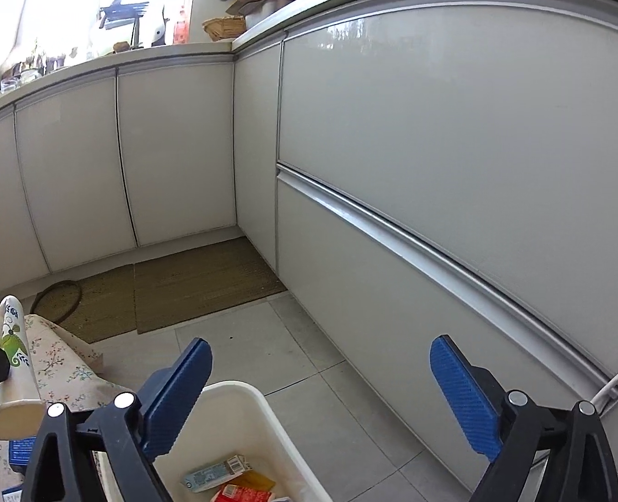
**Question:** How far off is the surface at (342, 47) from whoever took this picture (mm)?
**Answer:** roughly 350 millimeters

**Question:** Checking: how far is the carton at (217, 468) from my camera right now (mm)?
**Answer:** roughly 340 millimeters

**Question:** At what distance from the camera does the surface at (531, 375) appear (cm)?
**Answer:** roughly 20.3 centimeters

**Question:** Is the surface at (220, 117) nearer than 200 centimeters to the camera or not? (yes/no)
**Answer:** yes

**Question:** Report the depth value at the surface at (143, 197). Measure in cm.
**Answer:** roughly 83.9 centimeters

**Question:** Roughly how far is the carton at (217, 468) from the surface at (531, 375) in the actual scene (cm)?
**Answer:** roughly 46.6 centimeters

